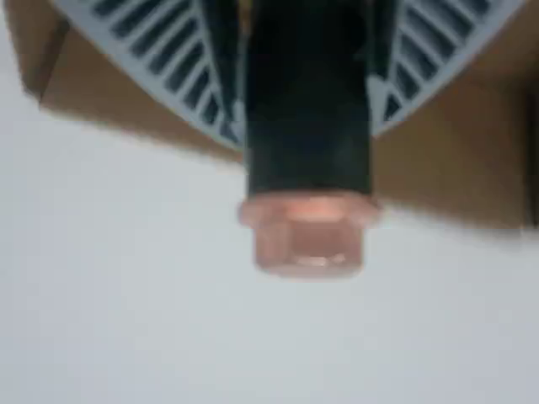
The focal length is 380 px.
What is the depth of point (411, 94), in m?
0.119
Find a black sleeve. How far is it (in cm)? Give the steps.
Location: (308, 109)
Opposite edges: (246, 97), (367, 97)
Apparent size = 367 − 246 = 121 px
Real size ≈ 4.0 cm
Distance = focal length × real size / apparent size = 380 × 4.0 / 121 = 12.6 cm
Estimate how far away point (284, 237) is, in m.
0.113
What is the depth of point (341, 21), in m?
0.122
